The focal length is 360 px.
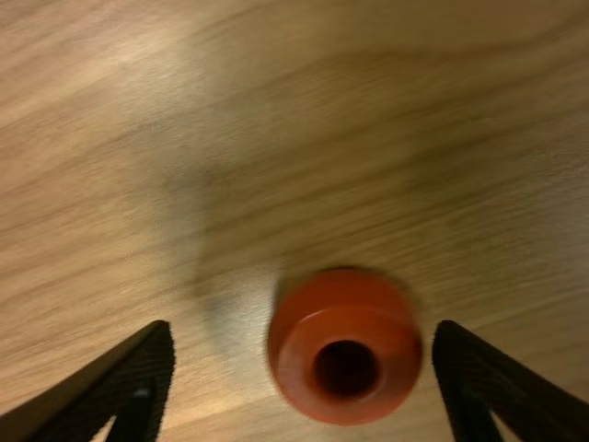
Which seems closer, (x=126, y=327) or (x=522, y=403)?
(x=522, y=403)

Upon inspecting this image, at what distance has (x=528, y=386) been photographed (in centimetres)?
6.1

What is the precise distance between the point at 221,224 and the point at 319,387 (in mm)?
51

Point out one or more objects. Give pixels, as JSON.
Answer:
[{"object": "ring", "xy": [346, 318]}]

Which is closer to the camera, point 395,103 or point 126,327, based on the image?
point 395,103

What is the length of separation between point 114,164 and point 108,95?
0.70 inches

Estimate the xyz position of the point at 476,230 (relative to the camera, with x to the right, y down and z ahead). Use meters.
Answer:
(0.050, 0.003, 0.101)

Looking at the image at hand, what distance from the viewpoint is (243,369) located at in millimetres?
116

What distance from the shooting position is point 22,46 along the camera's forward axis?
3.50 inches

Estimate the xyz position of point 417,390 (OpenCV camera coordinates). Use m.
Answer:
(0.039, 0.056, 0.117)

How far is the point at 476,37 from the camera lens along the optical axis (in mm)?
87

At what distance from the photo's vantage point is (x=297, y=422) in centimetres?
12.1

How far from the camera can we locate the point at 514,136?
93 millimetres

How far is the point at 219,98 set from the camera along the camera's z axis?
9.2 centimetres

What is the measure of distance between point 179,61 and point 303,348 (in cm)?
7.8

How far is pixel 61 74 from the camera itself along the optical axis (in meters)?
0.091

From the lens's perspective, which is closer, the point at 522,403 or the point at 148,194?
the point at 522,403

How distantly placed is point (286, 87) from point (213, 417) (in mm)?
108
